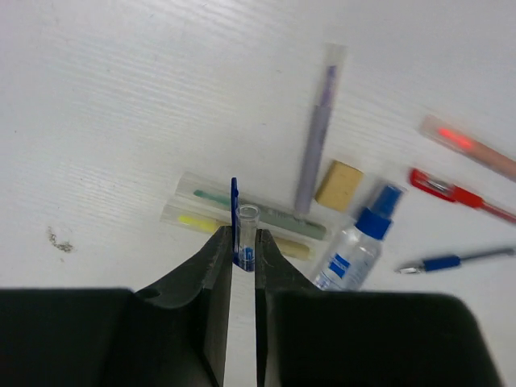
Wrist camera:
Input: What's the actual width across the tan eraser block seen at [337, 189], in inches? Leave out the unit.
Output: 0.9
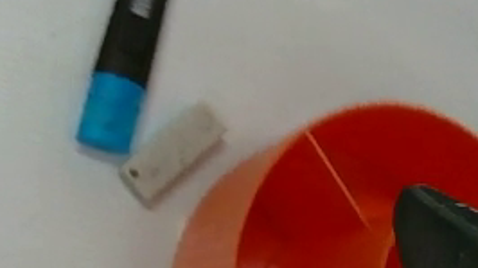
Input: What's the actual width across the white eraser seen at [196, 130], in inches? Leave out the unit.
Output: 0.9
